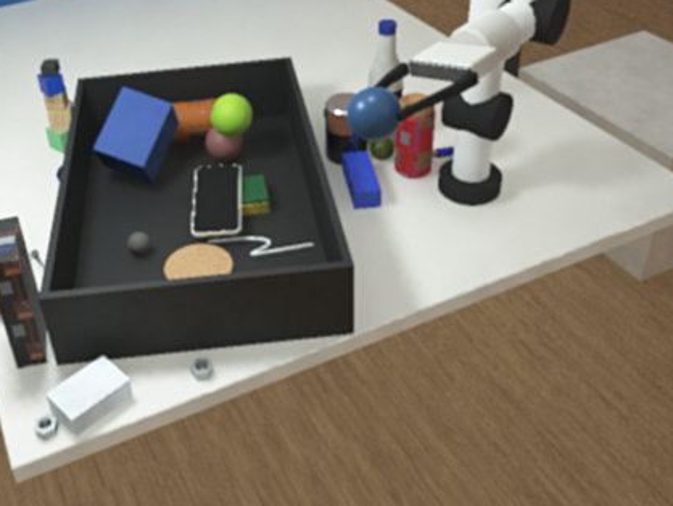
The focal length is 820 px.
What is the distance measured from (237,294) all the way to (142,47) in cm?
98.0

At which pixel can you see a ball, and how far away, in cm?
[222, 145], 140.5 cm

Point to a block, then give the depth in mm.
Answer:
(89, 395), 1002 mm

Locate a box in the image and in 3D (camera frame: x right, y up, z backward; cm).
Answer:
(15,290), at (-39.9, -5.0, -99.3)

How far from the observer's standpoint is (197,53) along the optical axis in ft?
5.868

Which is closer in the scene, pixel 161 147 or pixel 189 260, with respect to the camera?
pixel 189 260

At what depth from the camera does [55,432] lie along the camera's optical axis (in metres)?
0.992

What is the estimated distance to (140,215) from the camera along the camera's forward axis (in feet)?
4.357

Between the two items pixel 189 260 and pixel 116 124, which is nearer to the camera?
pixel 189 260

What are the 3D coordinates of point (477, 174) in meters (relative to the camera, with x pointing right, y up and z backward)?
(0.221, 0.125, -1.335)

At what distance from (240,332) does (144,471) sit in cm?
94.1

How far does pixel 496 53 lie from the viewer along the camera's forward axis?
1071 millimetres

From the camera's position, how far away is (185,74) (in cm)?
148.0

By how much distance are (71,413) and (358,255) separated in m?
0.485

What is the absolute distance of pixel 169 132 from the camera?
1388 mm

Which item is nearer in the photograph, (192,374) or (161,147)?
(192,374)

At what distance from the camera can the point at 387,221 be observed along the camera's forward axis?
1.322 metres

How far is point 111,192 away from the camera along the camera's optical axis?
1377 millimetres

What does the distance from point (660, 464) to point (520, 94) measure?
892 millimetres

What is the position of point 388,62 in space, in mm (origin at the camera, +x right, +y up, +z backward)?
(89, 321, -1382)
